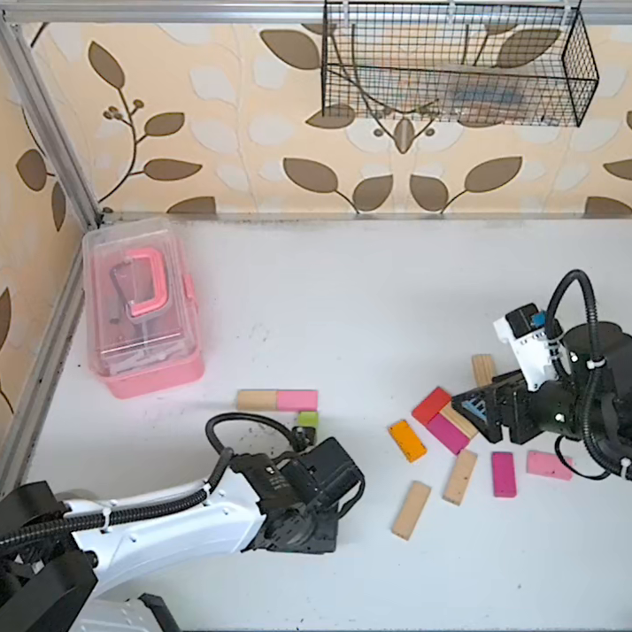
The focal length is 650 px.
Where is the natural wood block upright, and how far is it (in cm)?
(463, 466), 91.7 cm
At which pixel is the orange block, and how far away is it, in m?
(412, 449), 0.932 m
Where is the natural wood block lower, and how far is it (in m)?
(416, 496), 0.890 m
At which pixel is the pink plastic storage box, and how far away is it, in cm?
(142, 299), 96.0 cm
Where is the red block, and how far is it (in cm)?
(425, 410), 96.8 cm
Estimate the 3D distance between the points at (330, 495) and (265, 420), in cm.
17.4
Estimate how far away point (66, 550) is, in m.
0.460
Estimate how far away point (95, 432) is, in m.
0.963
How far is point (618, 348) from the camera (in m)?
0.615
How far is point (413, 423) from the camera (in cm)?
96.2
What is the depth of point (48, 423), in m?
0.978
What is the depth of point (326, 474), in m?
0.675
